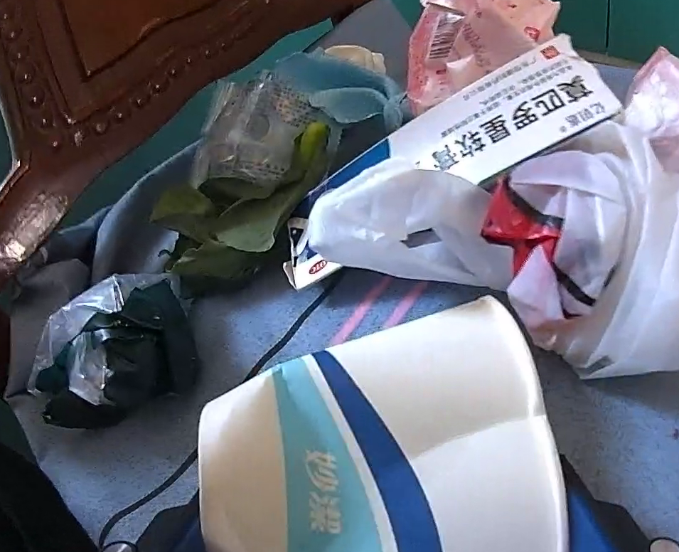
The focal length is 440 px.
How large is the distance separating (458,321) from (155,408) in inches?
4.99

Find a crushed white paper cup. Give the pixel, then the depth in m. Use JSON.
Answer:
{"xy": [394, 491], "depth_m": 0.086}

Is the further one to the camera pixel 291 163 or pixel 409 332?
pixel 291 163

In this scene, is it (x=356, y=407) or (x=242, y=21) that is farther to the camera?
(x=242, y=21)

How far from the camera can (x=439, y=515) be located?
0.266ft

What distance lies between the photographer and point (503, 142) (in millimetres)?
127

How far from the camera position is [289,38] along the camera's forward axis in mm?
314

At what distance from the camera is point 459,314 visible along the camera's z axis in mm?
114

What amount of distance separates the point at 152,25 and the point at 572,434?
0.282 meters

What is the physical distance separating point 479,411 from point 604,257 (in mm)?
48

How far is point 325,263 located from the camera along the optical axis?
0.163m

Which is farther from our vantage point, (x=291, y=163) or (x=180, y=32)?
(x=180, y=32)

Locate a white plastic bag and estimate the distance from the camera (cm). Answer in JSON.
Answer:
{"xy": [607, 256], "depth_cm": 9.1}

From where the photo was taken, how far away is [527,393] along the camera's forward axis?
95 millimetres

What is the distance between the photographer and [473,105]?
0.452 ft

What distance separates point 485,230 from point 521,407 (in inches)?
1.92

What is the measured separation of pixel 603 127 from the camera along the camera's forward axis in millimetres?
109

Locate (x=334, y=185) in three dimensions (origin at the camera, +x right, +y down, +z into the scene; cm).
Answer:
(-0.2, -3.6, 16.9)

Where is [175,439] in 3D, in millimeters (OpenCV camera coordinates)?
(-64, 59, 151)
